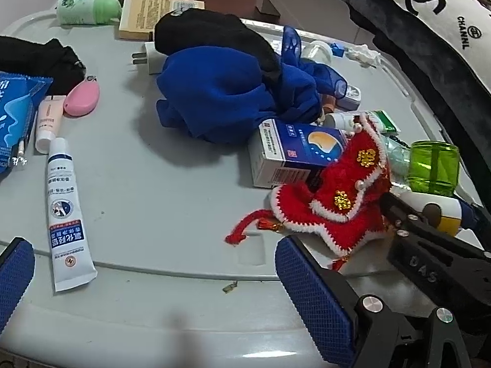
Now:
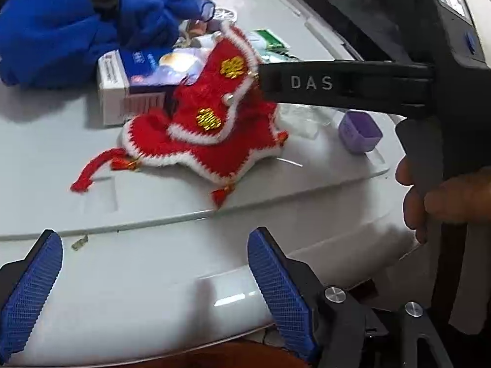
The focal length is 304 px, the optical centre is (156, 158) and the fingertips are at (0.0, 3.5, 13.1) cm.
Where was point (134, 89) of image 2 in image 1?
[289, 163]
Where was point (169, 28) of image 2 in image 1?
[317, 107]
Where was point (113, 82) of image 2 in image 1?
[273, 153]
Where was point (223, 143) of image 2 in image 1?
[349, 222]
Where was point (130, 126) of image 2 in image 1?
[278, 193]
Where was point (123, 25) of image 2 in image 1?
[282, 99]
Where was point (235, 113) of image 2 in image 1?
[362, 197]
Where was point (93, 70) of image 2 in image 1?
[251, 133]
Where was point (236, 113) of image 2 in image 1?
[362, 197]
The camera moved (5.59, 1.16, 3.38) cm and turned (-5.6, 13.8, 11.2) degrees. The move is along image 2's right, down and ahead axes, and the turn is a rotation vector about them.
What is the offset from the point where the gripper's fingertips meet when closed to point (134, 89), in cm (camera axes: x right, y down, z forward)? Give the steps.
In image 1: (289, 163)
Lens distortion: too large to triangulate
Depth ~ 18.9 cm
Right of the camera = (x - centre x) * depth / focal length = (134 - 156) * 18.9 / 304 = -1.4 cm
Down from the camera = (y - centre y) * depth / focal length = (89 - 158) * 18.9 / 304 = -4.3 cm
Offset = (right, down, depth) - fingertips = (-1.4, -4.3, 18.9) - (0.0, 3.5, 13.1) = (-1.4, -7.8, 5.8) cm
Between the fingers? no
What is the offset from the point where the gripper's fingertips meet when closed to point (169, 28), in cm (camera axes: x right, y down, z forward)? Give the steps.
In image 1: (317, 107)
Lens distortion: too large to triangulate
Depth ~ 21.7 cm
Right of the camera ~ 1.0 cm
Down from the camera ~ -9.9 cm
Offset = (right, down, depth) - fingertips = (1.0, -9.9, 21.7) - (0.0, 3.5, 13.1) = (1.0, -13.4, 8.6) cm
Between the fingers? no
